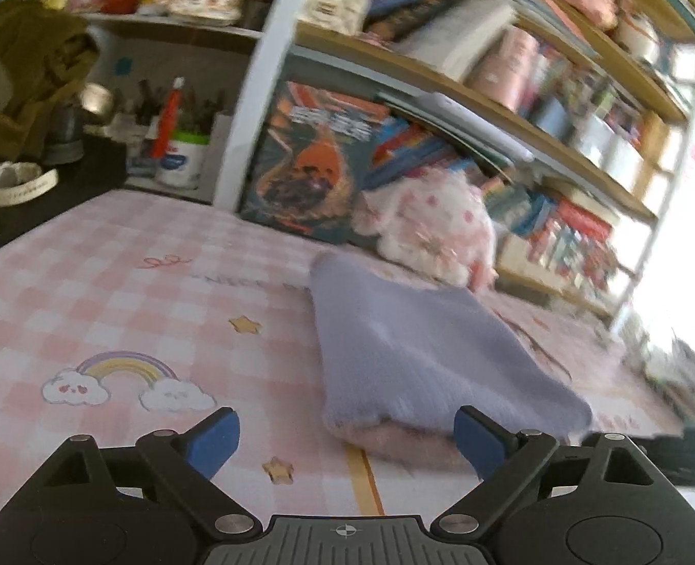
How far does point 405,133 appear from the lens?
2.195ft

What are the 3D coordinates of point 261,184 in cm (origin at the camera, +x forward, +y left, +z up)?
(55.7, 12.9, 14.9)

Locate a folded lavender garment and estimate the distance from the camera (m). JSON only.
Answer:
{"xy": [412, 355], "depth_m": 0.220}

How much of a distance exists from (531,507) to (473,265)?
22.72 inches

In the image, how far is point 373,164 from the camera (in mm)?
655

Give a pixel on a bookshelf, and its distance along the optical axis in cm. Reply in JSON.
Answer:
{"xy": [449, 94], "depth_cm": 60.0}

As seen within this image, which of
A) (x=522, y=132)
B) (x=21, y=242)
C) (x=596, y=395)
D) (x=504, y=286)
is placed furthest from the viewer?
(x=504, y=286)

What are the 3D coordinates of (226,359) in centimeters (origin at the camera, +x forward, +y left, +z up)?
(24.8, 8.2, -5.1)

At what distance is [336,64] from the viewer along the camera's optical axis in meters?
0.634

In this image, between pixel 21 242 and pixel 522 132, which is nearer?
pixel 21 242

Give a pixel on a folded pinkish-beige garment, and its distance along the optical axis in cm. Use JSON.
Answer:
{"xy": [408, 442], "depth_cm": 20.0}

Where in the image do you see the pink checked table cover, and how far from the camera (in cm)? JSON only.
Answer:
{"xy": [89, 315], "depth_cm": 23.1}

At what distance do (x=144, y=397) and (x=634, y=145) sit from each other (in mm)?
976

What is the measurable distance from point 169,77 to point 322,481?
2.891 feet

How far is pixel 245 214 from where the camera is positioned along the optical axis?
561mm

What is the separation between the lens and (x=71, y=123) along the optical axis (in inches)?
15.03

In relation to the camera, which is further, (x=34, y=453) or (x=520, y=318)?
(x=520, y=318)

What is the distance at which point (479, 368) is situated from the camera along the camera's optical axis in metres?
0.247

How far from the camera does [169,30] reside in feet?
1.834

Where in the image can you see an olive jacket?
(7, 68)

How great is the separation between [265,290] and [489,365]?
217mm

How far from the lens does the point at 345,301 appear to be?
27.8 cm
